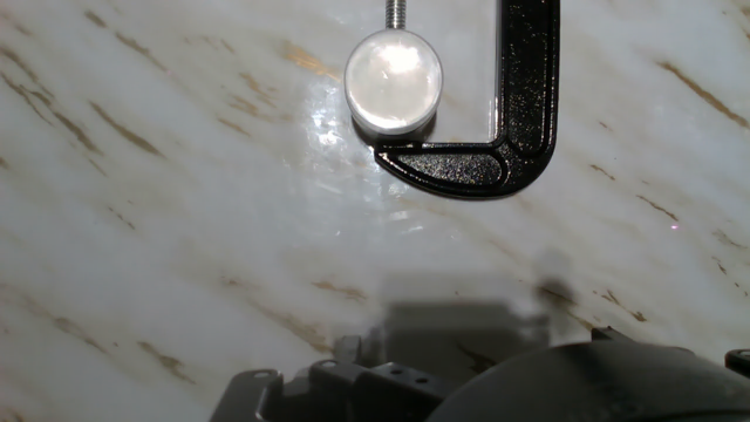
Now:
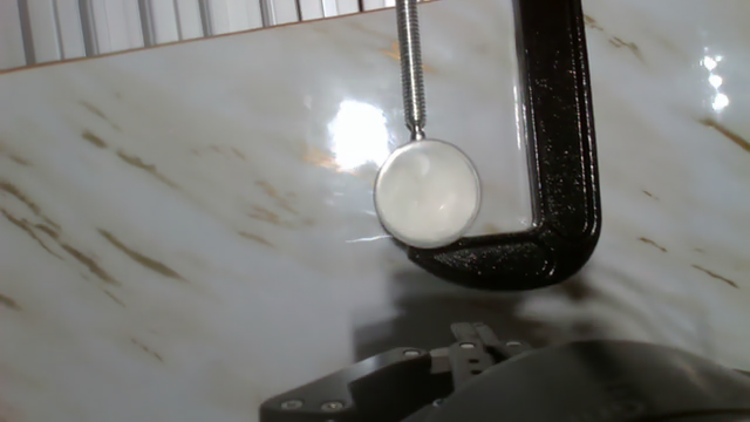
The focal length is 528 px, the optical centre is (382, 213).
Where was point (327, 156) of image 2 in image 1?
[309, 57]
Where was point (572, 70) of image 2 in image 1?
[544, 2]
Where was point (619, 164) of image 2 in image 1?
[579, 95]
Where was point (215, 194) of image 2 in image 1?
[201, 81]
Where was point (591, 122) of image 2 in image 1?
[556, 50]
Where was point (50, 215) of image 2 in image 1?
[47, 83]
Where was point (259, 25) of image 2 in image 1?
out of view
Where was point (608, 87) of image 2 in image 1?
[577, 22]
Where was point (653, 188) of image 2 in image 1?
[608, 120]
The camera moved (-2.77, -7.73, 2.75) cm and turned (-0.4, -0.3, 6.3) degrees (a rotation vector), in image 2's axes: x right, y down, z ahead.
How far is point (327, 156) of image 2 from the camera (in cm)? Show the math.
Same point in image 1: (309, 57)
Lens distortion: small
With the camera's turn undone = (309, 57) rotated by (0.4, 0.3, -6.3) degrees = (295, 62)
Disparity in y = 62 - 156 = -94 px
Pixels from centre = 62 - 213 = -151 px
Depth = (focal length * move down - pixels from centre * move ahead) / disparity = (528 * (-7.73) - (-151) * 2.75) / (-94) = (-4081.44 - (-415.25)) / (-94) = -3666.19 / (-94) = 39.0 cm
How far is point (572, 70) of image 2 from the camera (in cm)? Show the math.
Same point in image 1: (544, 2)
Lens distortion: small
With the camera's turn undone = (544, 2) rotated by (0.4, 0.3, -6.3) degrees = (523, -19)
Disparity in y = -19 - 70 = -89 px
Pixels from centre = -19 - 213 = -232 px
Depth = (focal length * move down - pixels from centre * move ahead) / disparity = (528 * (-7.73) - (-232) * 2.75) / (-89) = (-4081.44 - (-638)) / (-89) = -3443.44 / (-89) = 38.7 cm
